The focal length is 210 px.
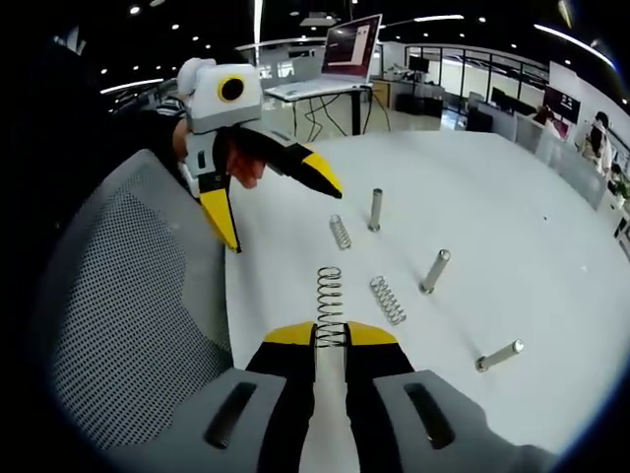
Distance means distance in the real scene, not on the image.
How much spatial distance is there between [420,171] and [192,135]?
0.40m

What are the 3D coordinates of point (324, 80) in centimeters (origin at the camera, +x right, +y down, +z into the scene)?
(0.5, -55.4, 61.3)

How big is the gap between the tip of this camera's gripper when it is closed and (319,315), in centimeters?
6.6

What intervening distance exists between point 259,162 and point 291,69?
5014 mm

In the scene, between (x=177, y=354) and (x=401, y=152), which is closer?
(x=177, y=354)

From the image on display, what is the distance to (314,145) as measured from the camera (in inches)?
20.27

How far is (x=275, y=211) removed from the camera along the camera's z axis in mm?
316

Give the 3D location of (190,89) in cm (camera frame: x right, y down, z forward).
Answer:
(-12.3, -13.3, 12.9)

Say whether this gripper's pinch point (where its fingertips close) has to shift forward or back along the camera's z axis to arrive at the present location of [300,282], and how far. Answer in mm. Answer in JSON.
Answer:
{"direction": "forward", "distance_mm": 94}

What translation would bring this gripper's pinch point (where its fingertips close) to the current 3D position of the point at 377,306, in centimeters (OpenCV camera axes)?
(4.9, 1.1, 6.5)

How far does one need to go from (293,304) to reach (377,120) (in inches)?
149.97

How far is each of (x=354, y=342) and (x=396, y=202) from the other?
264 millimetres

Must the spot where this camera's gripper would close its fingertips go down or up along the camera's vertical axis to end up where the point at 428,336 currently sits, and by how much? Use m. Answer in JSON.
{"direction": "down", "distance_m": 0.035}

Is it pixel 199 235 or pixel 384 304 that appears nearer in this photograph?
pixel 384 304

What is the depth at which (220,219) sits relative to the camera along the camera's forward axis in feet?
0.49

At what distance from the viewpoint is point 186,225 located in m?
0.24

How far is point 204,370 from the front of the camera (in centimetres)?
15.1

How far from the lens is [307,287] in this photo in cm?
21.5

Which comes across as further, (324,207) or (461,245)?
(324,207)

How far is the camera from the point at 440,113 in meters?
3.61

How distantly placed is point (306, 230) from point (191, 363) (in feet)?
0.71

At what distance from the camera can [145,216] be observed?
0.17 metres

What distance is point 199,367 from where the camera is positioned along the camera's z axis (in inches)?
5.80

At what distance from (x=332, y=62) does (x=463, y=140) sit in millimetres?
549

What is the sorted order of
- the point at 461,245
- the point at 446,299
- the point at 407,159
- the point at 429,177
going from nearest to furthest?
the point at 446,299 → the point at 461,245 → the point at 429,177 → the point at 407,159

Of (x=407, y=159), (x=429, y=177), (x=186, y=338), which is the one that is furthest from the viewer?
(x=407, y=159)

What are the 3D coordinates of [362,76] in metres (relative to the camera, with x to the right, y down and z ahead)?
(0.114, -0.450, 0.470)
